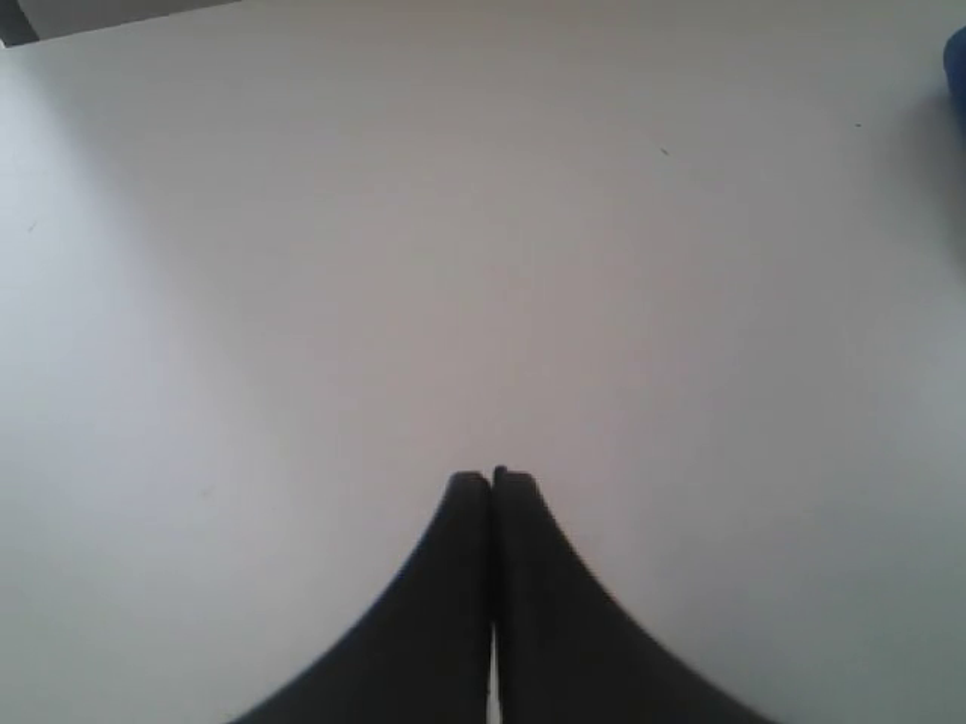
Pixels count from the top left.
Operator: what's the forward distance to the blue towel near (954, 68) from the fingertips along the gripper's axis
[mm] Number only.
Robot: 297
Operator: Exercise: find the lateral displacement from the fingertips to the blue towel near (954, 68). [mm]
Robot: right by 236
Operator: Self-check: in my camera frame, up or down to aim at the blue towel near (954, 68)?
Robot: up
